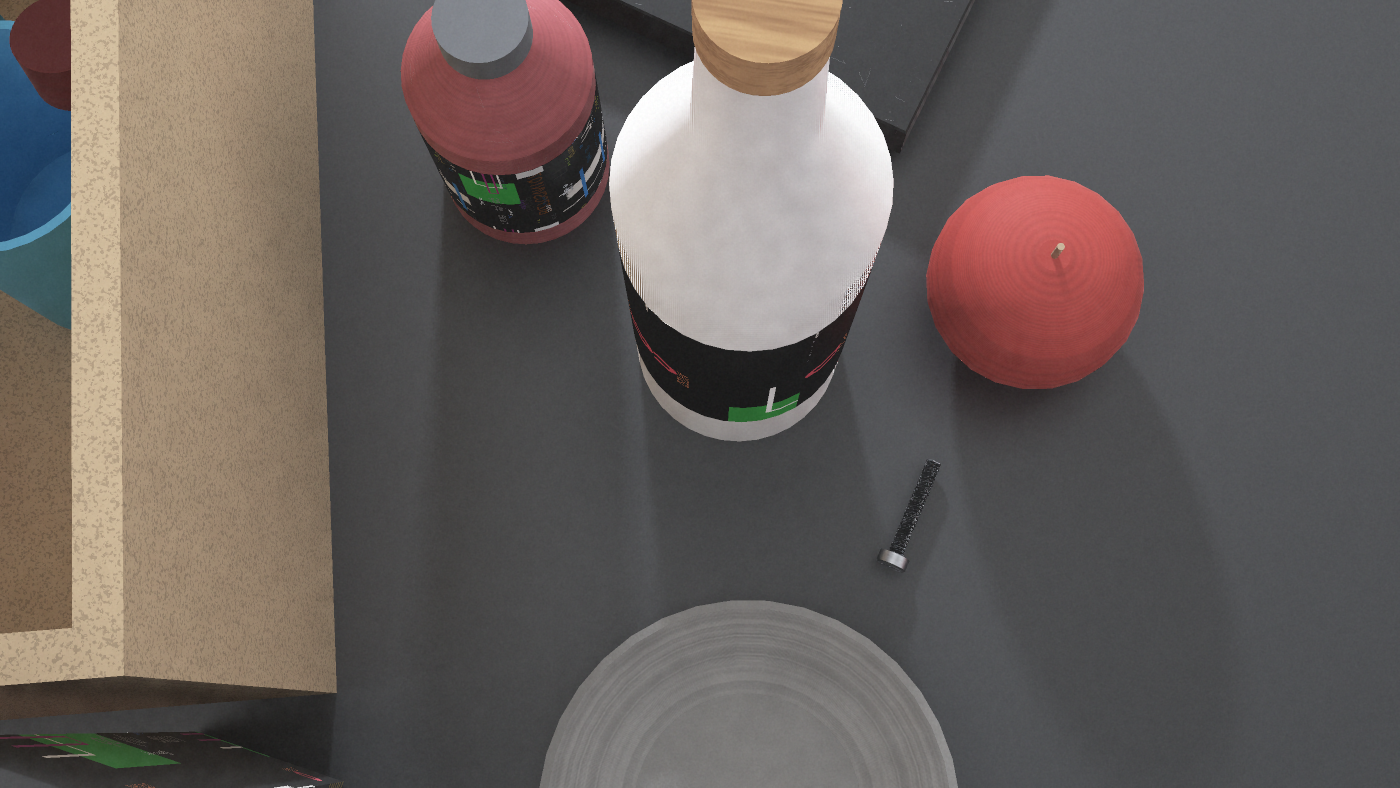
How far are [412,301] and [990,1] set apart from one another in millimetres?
256

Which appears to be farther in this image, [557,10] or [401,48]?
[401,48]

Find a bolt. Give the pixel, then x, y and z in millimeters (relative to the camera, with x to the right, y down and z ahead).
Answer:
[909,520], at (77, 46, 593)

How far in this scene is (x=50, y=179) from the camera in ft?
2.040

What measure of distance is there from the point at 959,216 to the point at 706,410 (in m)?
0.113

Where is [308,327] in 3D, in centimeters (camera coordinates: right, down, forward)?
(-14.3, -2.4, 59.0)

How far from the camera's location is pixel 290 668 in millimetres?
526

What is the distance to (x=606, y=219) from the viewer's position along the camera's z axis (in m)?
0.625

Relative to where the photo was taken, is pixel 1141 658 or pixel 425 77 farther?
pixel 1141 658

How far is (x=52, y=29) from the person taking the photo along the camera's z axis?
1.633 feet

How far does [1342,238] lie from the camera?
0.622 m

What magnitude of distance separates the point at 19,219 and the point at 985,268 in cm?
36.4

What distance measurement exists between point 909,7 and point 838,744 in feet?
0.909

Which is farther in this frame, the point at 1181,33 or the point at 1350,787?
the point at 1181,33

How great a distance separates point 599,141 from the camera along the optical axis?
22.95 inches

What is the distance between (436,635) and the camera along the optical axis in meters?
0.594

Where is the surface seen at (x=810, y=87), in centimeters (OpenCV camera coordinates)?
(2.3, -6.5, 34.1)

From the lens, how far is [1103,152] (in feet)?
2.066
